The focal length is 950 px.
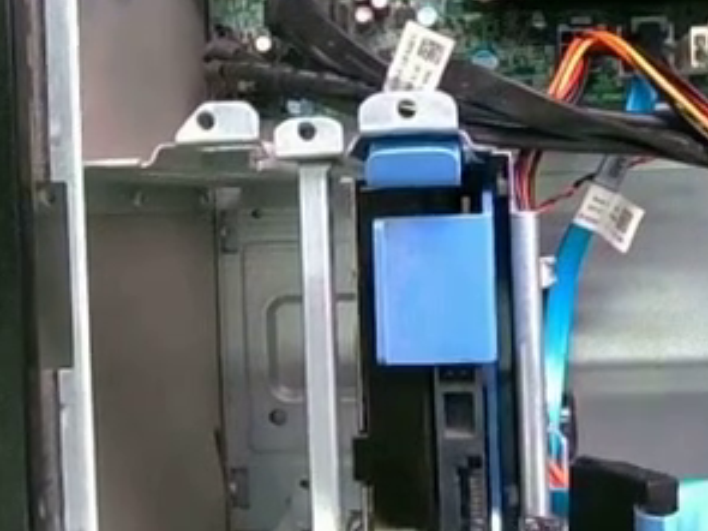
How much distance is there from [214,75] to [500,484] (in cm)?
17.7

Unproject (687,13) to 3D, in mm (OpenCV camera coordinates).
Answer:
(103, -78, 281)

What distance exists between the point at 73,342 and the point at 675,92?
16.7 cm

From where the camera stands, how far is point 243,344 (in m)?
0.332

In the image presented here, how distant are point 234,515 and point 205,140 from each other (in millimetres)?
192

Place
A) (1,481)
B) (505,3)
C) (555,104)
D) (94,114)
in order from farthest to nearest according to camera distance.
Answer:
1. (505,3)
2. (555,104)
3. (94,114)
4. (1,481)

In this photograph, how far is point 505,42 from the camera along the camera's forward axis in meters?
0.297

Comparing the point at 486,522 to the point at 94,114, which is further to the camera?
the point at 94,114

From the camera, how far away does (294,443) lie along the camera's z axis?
331 millimetres

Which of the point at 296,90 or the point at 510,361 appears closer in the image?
the point at 510,361

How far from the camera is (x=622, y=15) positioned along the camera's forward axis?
28.6 centimetres

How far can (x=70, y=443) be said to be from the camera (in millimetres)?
168

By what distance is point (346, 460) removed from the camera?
0.179m

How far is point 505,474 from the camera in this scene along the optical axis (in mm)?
177

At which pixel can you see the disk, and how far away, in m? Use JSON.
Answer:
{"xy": [423, 452], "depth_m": 0.173}

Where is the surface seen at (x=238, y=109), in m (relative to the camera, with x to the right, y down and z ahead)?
(-0.020, -0.028, 0.170)

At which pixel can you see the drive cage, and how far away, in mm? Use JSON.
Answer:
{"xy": [318, 347], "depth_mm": 173}

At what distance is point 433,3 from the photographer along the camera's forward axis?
0.301 m

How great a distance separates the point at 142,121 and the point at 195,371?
8.8cm
